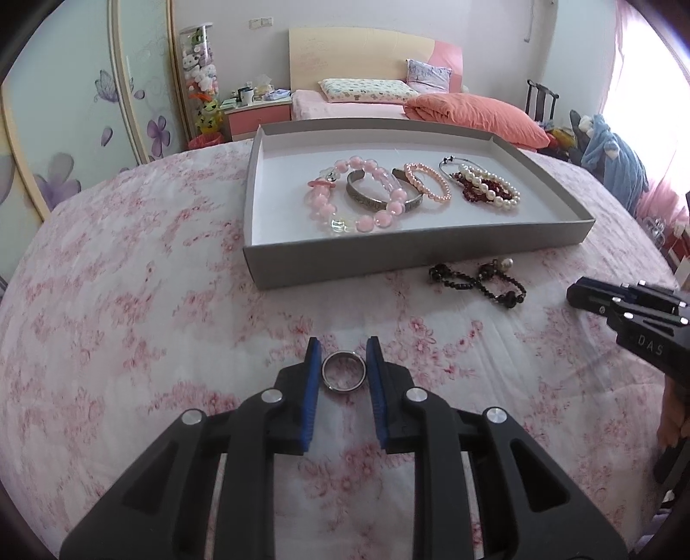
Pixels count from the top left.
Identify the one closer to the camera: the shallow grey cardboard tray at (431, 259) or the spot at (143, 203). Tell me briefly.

The nearer one is the shallow grey cardboard tray at (431, 259).

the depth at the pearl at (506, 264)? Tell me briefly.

Estimated at 16.2 cm.

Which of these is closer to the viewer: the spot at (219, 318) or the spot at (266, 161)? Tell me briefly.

The closer one is the spot at (219, 318).

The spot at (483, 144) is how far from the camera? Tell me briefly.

Close to 30.9 cm.

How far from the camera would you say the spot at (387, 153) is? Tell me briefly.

27.3 cm or so.

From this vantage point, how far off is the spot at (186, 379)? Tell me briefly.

Depth: 11.3 cm.

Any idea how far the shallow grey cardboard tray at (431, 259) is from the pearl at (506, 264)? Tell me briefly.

Estimated: 5.9 cm.

